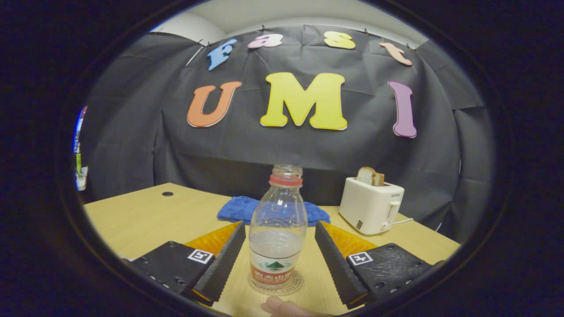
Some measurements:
(1) Straight-line distance, the blue cloth at pixel (237,209) to the surface at (402,146) in millimetres? Not visible? Then just say "skip".
Solution: 671
(2) Is there a white toaster in this image?
Solution: Yes
(3) Relative to the camera, is the surface at (332,201) farther off than the surface at (210,227)?
Solution: Yes
